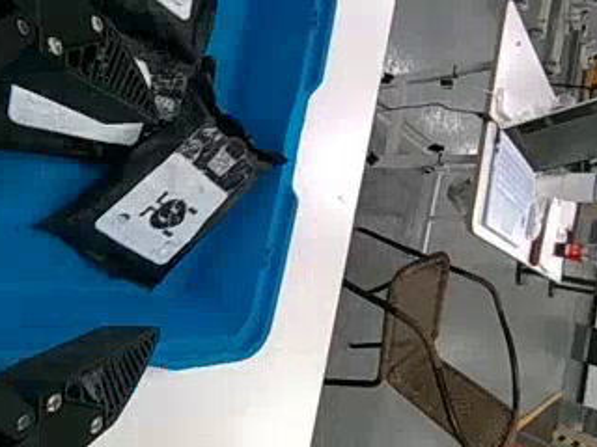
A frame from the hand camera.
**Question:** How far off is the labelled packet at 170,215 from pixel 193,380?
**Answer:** Around 162 mm

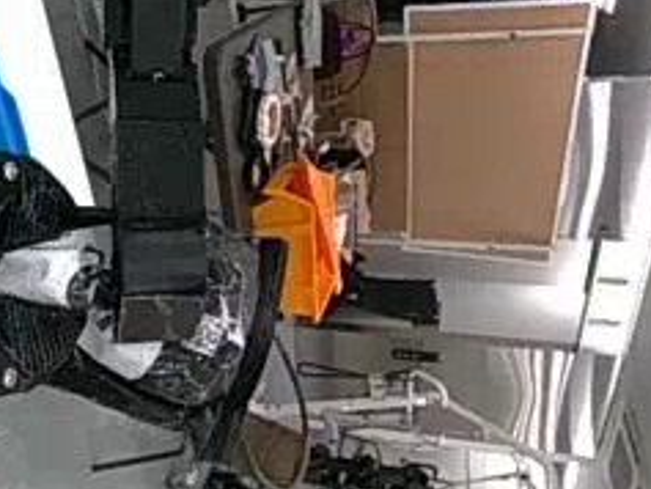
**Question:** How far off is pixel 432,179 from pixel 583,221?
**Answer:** Around 1151 mm

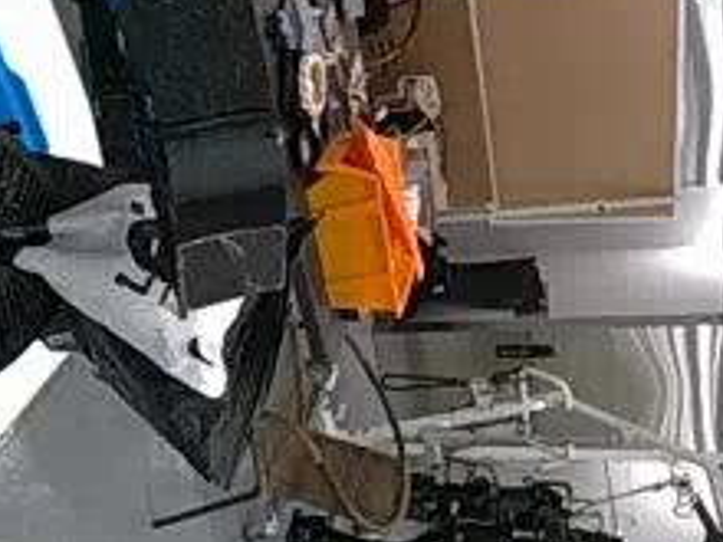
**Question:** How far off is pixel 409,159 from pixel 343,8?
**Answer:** Around 390 mm

